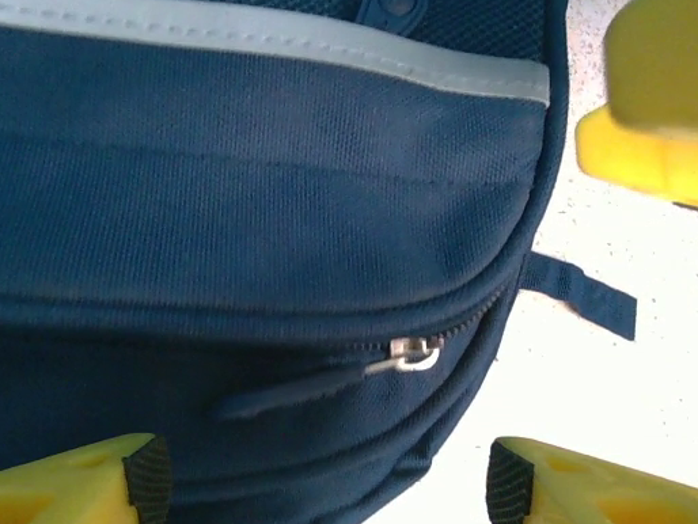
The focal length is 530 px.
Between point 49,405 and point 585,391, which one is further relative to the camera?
point 585,391

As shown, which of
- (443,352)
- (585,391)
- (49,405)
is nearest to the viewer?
(49,405)

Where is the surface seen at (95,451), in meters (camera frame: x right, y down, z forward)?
(-0.040, 0.030, 0.080)

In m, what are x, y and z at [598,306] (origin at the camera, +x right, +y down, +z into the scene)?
(0.133, 0.024, 0.289)

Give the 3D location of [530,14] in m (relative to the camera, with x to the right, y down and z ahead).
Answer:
(0.041, -0.056, 0.122)

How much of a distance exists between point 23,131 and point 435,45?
8.4 cm

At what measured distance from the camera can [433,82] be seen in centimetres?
11.2

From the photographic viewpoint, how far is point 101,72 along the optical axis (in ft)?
0.32

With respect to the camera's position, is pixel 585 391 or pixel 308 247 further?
pixel 585 391

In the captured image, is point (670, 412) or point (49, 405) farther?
point (670, 412)

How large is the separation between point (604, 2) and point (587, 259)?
18.4cm

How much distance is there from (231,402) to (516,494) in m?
0.05

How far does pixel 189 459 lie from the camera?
10.4cm

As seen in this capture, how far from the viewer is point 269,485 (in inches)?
4.33

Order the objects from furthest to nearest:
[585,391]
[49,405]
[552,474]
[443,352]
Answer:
1. [585,391]
2. [443,352]
3. [49,405]
4. [552,474]

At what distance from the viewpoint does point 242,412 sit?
0.10 meters

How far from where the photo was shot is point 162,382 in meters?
0.10

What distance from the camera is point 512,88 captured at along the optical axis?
11.6 cm

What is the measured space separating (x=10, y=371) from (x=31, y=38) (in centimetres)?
6.3

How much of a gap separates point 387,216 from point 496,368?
0.543 ft

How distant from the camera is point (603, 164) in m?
0.14

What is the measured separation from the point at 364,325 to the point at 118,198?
0.05 meters

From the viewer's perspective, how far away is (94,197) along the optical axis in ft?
0.30
